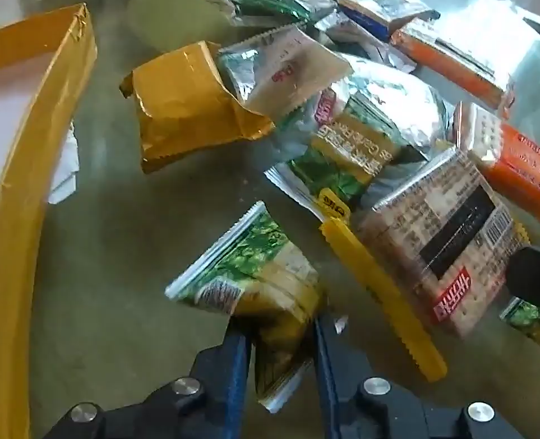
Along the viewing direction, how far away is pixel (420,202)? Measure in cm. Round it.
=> ~12 cm
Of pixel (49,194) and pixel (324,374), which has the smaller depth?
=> Pixel (324,374)
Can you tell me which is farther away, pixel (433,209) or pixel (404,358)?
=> Pixel (404,358)
